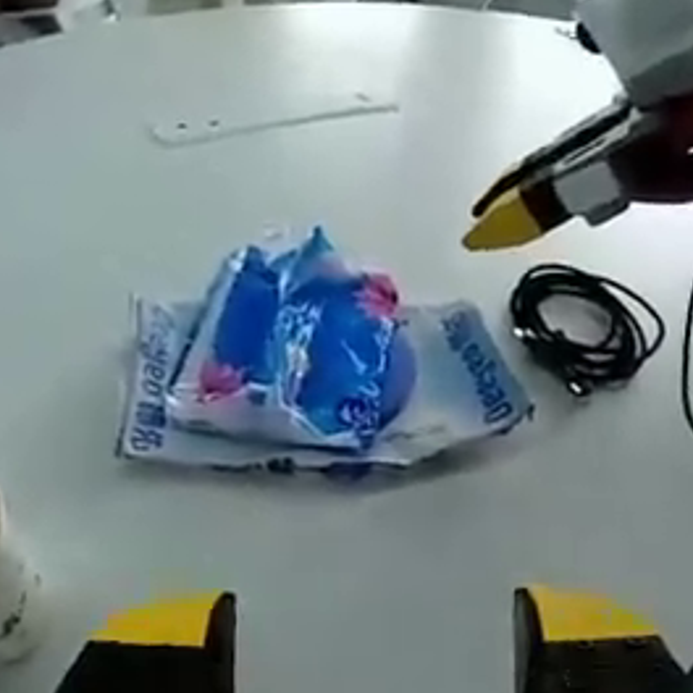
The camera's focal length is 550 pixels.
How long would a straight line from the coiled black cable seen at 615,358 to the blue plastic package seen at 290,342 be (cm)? Around 21.3 centimeters, point to point.
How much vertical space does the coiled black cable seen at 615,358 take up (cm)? Its top is 1.5 centimeters up.
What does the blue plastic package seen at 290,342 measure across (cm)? roughly 11.0 centimeters
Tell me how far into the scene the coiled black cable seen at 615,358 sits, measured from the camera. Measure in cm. Approximately 34.4 centimeters.
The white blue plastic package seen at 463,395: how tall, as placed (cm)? I'd say 2.3 centimeters.
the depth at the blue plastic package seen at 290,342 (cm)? About 28.1 centimeters.
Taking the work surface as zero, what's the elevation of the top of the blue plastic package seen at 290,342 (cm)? Its top is 4.4 centimeters up.
